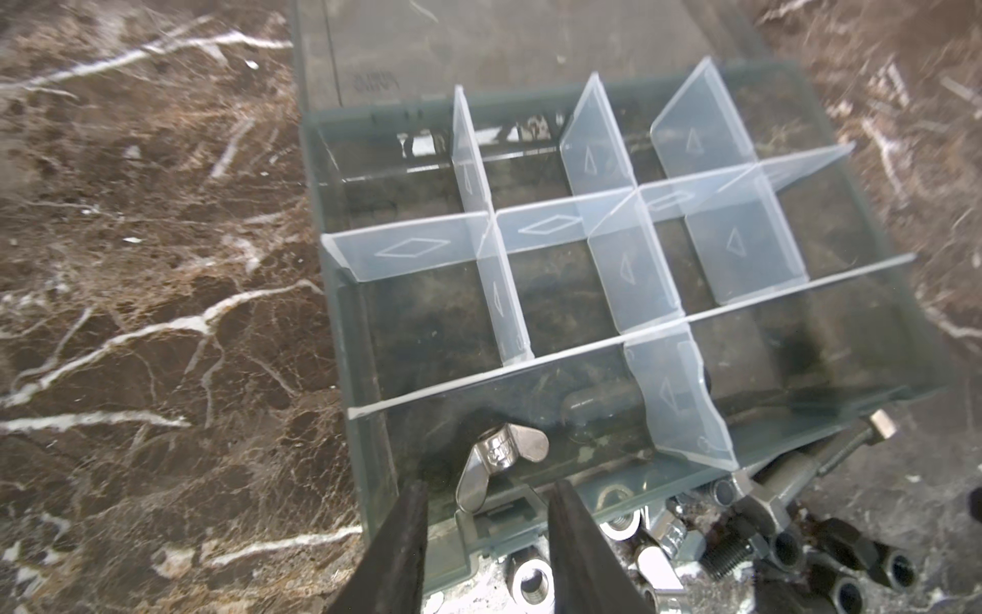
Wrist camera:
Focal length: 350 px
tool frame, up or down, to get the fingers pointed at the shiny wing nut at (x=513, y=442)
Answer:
Down.
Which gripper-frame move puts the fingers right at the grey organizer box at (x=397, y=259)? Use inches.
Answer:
1.8 inches to the left, 1.1 inches up, 4.2 inches forward.
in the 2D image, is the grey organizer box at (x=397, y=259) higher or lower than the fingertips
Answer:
Higher.
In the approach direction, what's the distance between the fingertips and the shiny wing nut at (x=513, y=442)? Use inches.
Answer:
2.5 inches.
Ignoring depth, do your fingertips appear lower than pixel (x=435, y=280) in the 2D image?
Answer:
Yes.
